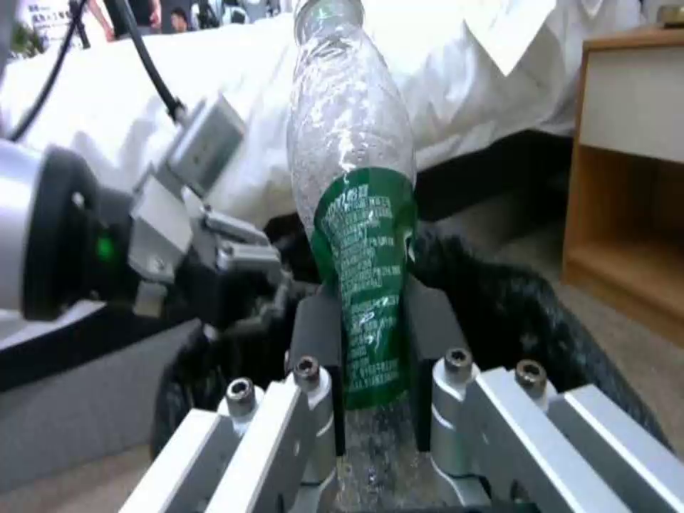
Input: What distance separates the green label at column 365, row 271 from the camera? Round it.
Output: about 12 centimeters
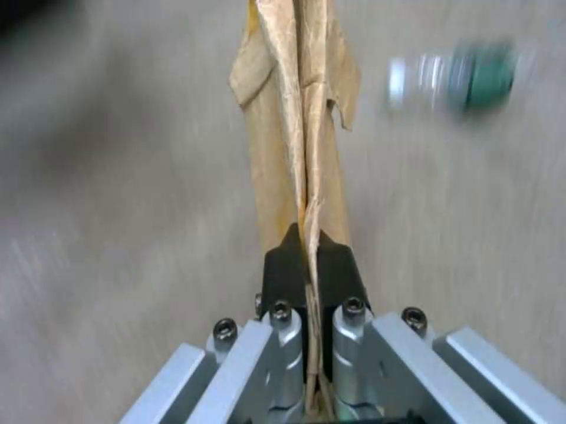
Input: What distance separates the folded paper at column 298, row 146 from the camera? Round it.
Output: about 12 centimeters
